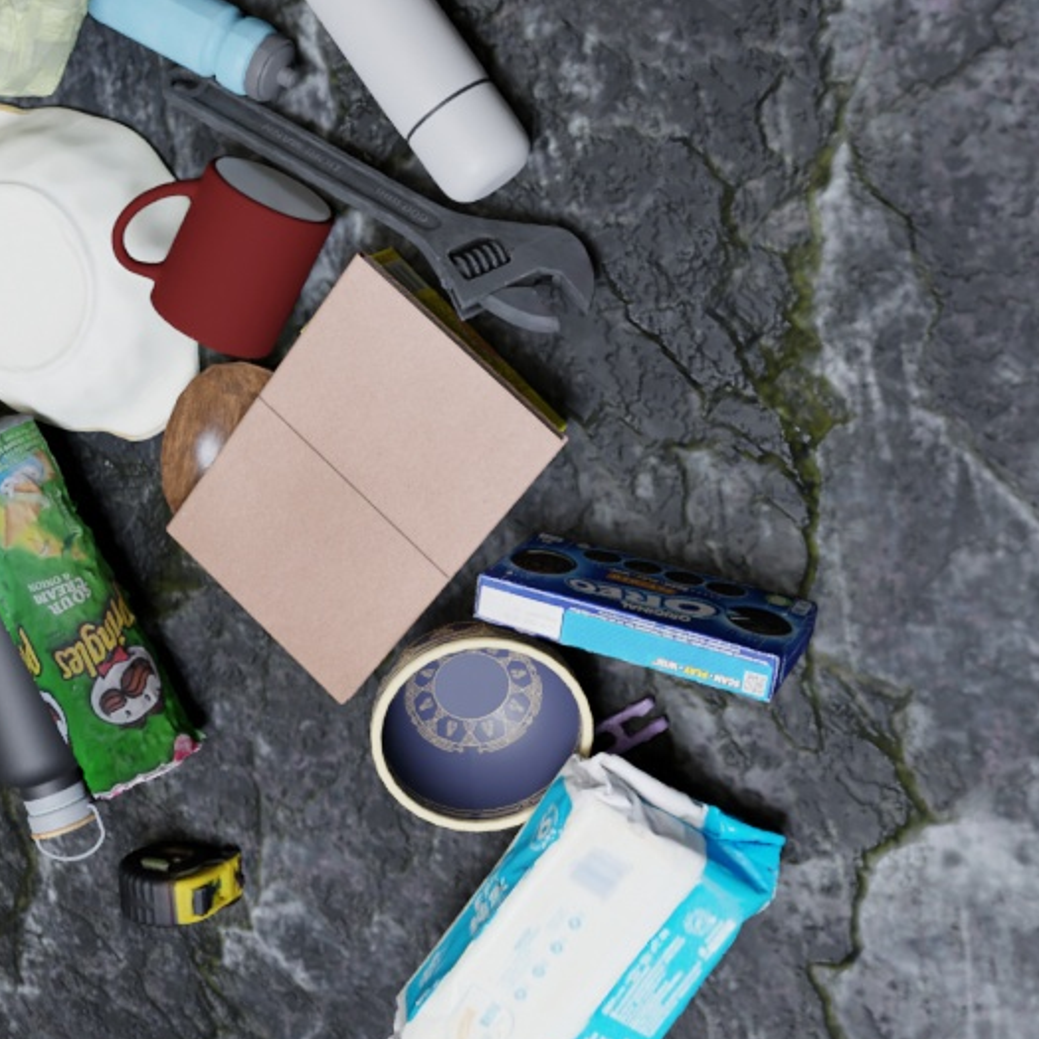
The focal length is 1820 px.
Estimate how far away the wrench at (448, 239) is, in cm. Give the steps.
Edges: (165, 92), (595, 272)
Real span across the view: about 24.1 cm
Span in the image = sqrt((595 - 165)^2 + (272 - 92)^2) = 466 px
Distance from the camera = focal length * real span / span in the image = 1820 * 24.1 / 466 = 94.1 cm
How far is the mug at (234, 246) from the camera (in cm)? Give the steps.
Edges: (122, 209), (300, 297)
Real span across the view: about 10.5 cm
Span in the image = sqrt((300 - 122)^2 + (297 - 209)^2) = 199 px
Distance from the camera = focal length * real span / span in the image = 1820 * 10.5 / 199 = 96.0 cm
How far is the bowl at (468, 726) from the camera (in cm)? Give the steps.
Edges: (369, 726), (595, 726)
Real span across the view: about 11.8 cm
Span in the image = 595 - 369 = 226 px
Distance from the camera = focal length * real span / span in the image = 1820 * 11.8 / 226 = 95.0 cm
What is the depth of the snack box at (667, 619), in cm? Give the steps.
Edges: (481, 573), (801, 658)
Real span across the view: about 16.3 cm
Span in the image = sqrt((801 - 481)^2 + (658 - 573)^2) = 331 px
Distance from the camera = focal length * real span / span in the image = 1820 * 16.3 / 331 = 89.6 cm
